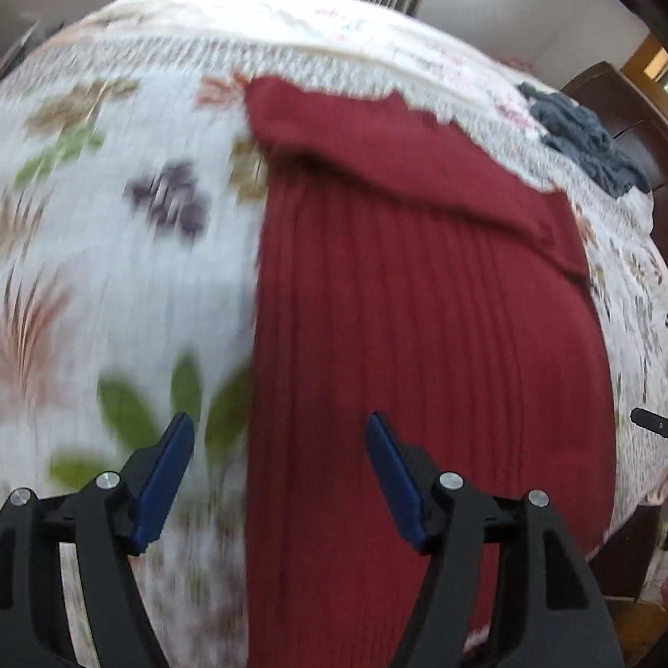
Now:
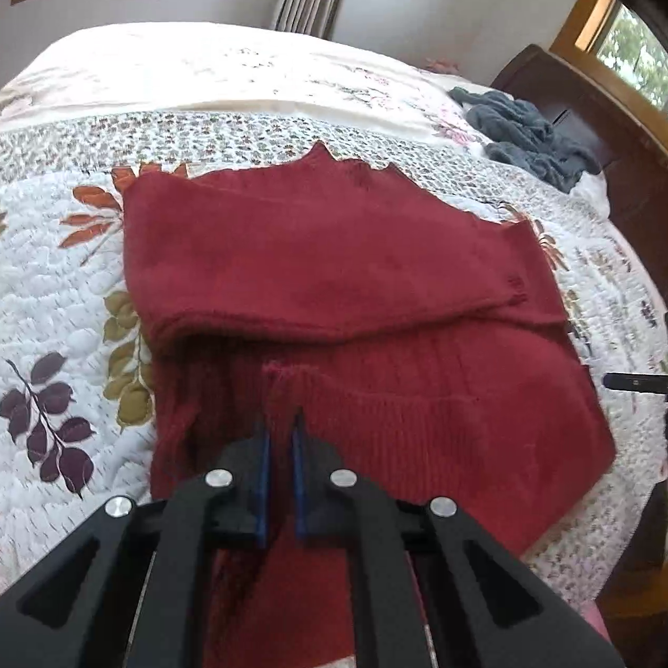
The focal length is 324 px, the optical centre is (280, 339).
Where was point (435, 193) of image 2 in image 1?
[488, 151]
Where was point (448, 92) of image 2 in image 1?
[516, 85]
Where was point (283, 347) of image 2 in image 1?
[363, 185]
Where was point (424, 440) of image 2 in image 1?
[461, 281]
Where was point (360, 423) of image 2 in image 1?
[414, 246]
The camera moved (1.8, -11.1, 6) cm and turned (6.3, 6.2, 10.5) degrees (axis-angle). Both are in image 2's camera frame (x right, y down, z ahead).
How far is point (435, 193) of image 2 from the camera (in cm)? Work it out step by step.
In image 1: (488, 151)
Lens distortion: too large to triangulate
Depth by eye ≈ 41.1 cm
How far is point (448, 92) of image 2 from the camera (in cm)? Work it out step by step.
In image 1: (516, 85)
Lens distortion: too large to triangulate
Depth by eye ≈ 80.5 cm
